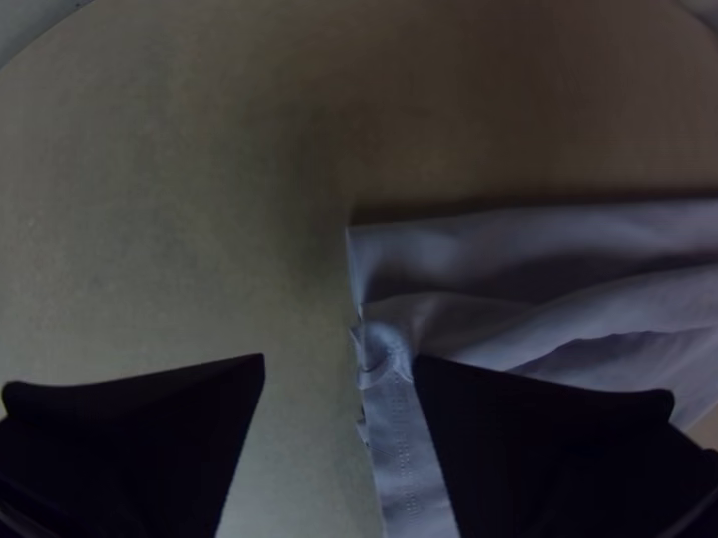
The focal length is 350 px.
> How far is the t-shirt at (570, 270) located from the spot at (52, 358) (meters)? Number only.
0.278
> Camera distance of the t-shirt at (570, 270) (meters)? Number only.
0.136
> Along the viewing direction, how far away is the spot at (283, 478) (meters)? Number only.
0.146
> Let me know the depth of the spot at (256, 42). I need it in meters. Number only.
0.135
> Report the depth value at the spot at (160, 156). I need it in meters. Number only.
0.135
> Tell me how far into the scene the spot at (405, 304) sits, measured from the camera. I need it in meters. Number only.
0.128
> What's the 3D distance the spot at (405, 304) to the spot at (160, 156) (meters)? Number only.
0.127
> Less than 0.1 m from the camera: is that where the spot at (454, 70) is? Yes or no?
No
